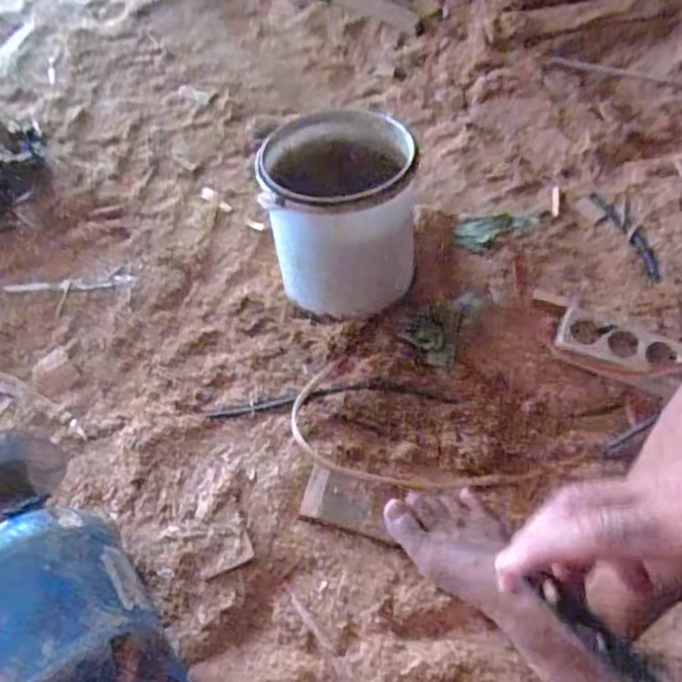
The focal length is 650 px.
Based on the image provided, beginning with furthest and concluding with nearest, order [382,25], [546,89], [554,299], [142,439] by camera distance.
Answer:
[382,25], [546,89], [554,299], [142,439]

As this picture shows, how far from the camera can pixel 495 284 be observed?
2.747 feet

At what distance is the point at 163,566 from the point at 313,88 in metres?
0.749

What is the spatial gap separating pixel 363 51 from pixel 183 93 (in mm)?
296

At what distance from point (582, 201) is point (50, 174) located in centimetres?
73.9

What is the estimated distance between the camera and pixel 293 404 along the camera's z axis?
28.68 inches

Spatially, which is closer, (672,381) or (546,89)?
(672,381)

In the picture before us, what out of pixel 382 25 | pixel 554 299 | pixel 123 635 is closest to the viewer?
pixel 123 635

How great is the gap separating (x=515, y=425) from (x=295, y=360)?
0.266 metres

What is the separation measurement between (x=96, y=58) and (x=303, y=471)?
29.46 inches

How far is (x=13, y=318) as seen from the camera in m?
0.786

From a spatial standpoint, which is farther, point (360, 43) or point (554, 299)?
point (360, 43)

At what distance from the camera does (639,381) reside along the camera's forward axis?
746 mm

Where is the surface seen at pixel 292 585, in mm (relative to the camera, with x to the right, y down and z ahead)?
(-48, 241, 645)

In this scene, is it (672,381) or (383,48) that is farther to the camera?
(383,48)

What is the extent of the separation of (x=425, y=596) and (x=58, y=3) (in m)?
1.066

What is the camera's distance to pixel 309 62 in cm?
104.8

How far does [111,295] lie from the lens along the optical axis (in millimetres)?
809

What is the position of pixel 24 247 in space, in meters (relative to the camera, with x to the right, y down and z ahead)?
(-0.408, -0.120, 0.844)

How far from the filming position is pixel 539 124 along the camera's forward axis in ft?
3.199

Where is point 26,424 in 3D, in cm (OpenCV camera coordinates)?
(-34.3, 9.1, 71.3)

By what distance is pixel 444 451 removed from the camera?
2.391 ft

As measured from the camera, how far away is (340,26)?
3.571 feet
